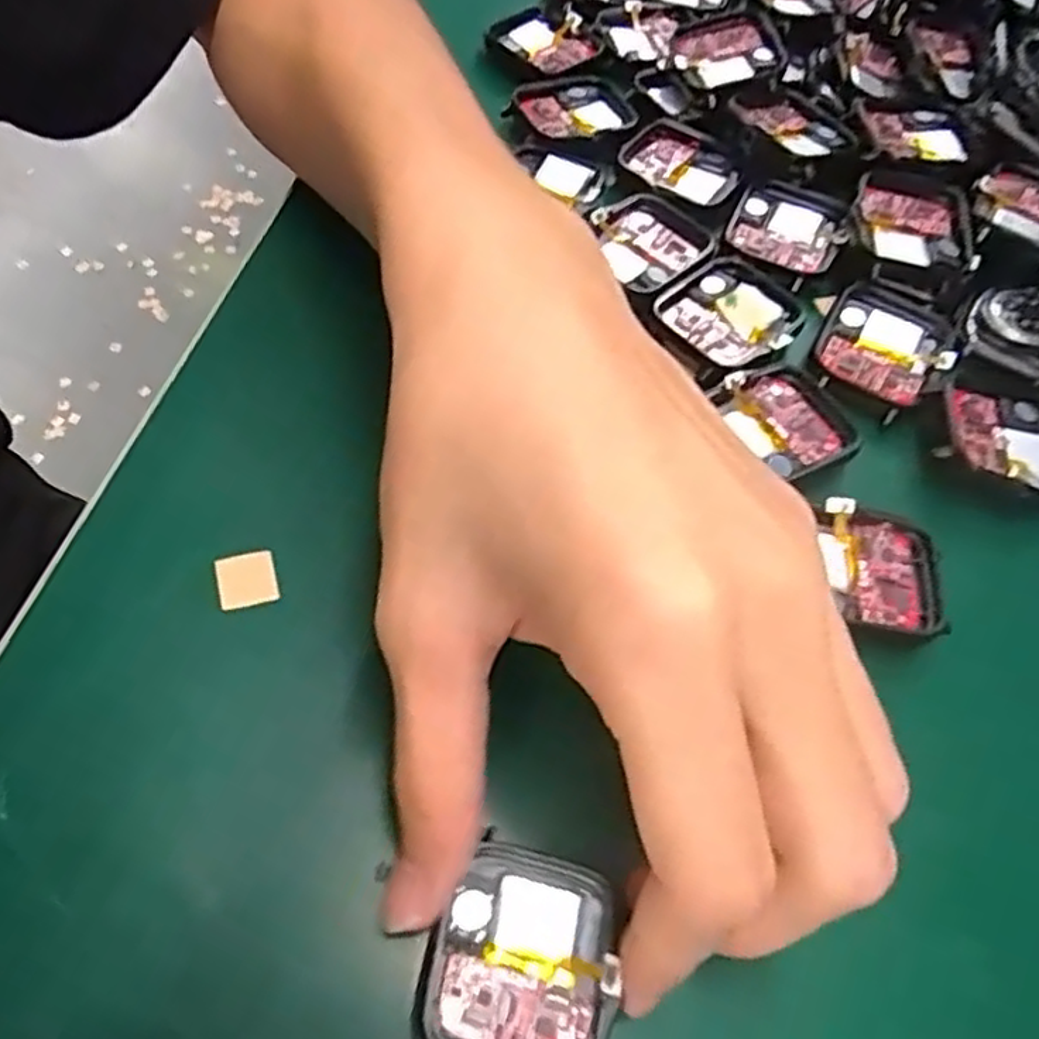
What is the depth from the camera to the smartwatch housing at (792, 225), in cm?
28.9
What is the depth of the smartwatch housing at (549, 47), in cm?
34.5
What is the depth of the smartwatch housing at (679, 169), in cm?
30.7
